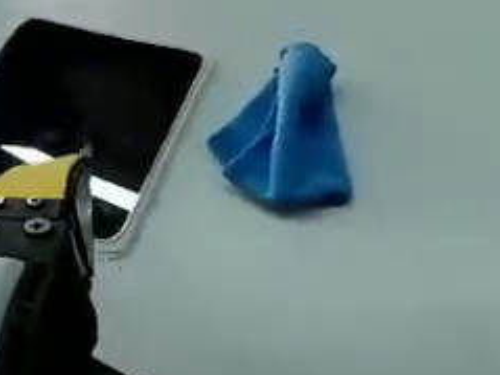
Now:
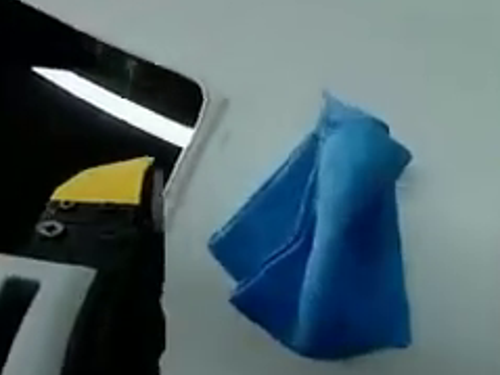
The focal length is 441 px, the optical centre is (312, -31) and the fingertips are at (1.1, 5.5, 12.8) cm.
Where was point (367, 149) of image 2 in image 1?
[306, 62]
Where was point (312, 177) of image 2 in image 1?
[275, 90]
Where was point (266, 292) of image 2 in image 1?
[246, 164]
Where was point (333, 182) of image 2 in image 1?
[286, 87]
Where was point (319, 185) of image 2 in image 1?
[279, 94]
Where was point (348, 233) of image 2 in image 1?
[299, 118]
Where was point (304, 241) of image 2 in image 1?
[270, 130]
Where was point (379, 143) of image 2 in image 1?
[315, 59]
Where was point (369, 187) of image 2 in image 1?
[311, 87]
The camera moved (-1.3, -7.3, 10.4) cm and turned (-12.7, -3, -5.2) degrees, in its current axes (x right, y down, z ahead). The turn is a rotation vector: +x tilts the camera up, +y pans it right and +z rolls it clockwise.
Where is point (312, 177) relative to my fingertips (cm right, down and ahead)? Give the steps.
Match in image 1: (275, 90)
Lens distortion: significant, but it mostly cancels in the depth
With the camera's turn undone = (275, 90) rotated by (12.7, 3, 5.2) degrees = (293, -13)
Parallax in y = -13 - 177 = -190 px
Pixels from centre = -13 - (-31) = 18 px
Depth = (focal length * move down - pixels from centre * move ahead) / parallax = (441 * (-7.3) - 18 * 10.4) / (-190) = (-3219.3 - 187.2) / (-190) = -3406.5 / (-190) = 17.9 cm
Right of the camera ~ 0.0 cm
Down from the camera ~ 9.1 cm
Offset = (right, down, depth) - fingertips = (0.0, 9.1, 17.9) - (1.1, 5.5, 12.8) = (-1.1, 3.6, 5.1) cm
Between the fingers? no
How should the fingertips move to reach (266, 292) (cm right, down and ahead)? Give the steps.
Match in image 1: (246, 164)
Lens distortion: too large to triangulate
Estimated depth ~ 13.6 cm
Right of the camera ~ -1.8 cm
Down from the camera ~ 12.4 cm
Offset = (right, down, depth) - fingertips = (-1.8, 12.4, 13.6) - (1.1, 5.5, 12.8) = (-2.9, 6.9, 0.8) cm
Between the fingers? no
